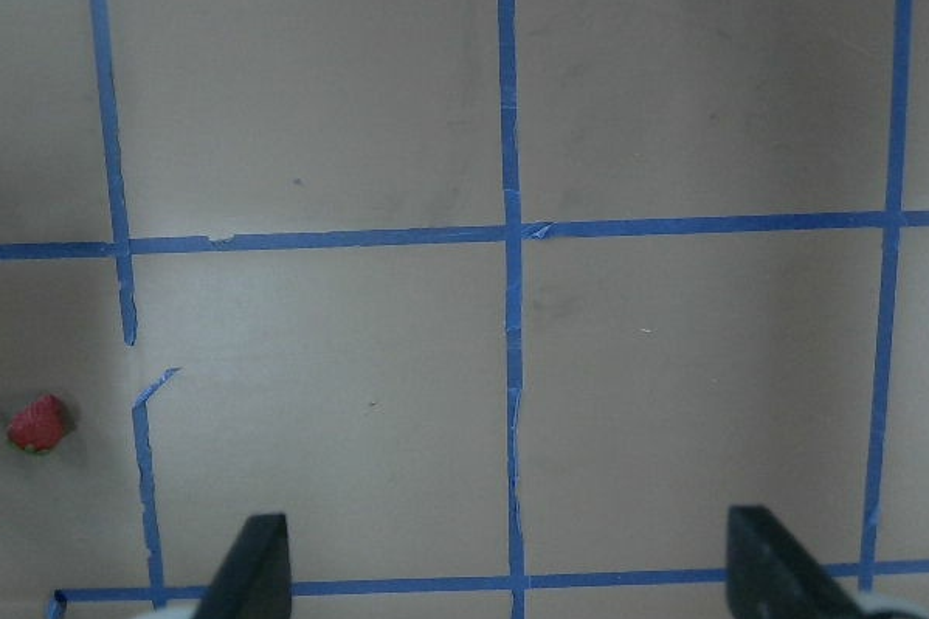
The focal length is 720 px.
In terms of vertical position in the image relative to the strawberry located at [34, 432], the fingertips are further down.
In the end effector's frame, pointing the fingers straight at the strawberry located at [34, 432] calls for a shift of 269 millimetres left and 72 millimetres down.
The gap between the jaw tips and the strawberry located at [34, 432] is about 389 millimetres.
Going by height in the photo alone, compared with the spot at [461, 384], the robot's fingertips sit lower.
